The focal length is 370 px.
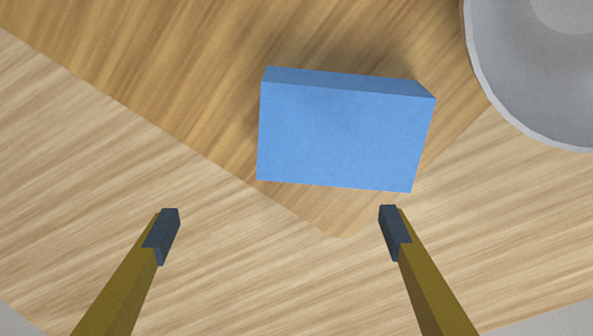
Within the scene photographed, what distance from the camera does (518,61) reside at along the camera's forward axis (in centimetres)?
20.6

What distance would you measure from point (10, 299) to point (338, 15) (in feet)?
1.123

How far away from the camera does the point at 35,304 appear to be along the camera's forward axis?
1.029 feet

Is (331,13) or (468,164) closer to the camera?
(331,13)

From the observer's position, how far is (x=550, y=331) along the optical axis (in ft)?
4.060

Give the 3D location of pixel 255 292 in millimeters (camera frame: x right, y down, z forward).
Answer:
(-33, 101, 305)

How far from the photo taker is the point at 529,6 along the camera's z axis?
20.0cm

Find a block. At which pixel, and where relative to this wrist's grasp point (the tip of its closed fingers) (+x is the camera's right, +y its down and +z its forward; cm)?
(341, 129), offset (3.1, -4.1, 3.8)

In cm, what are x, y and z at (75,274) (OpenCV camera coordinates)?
(-17.7, 8.5, 29.8)

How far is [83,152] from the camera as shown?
24.8 cm

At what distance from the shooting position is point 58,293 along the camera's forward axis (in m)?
0.308

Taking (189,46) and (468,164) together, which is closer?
(189,46)

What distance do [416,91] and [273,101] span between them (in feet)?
0.252

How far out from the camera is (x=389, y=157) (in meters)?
0.206

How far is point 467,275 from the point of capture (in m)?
0.294

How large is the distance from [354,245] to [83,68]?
0.706 ft

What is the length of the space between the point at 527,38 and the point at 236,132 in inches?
6.94

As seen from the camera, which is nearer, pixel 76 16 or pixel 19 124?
pixel 76 16
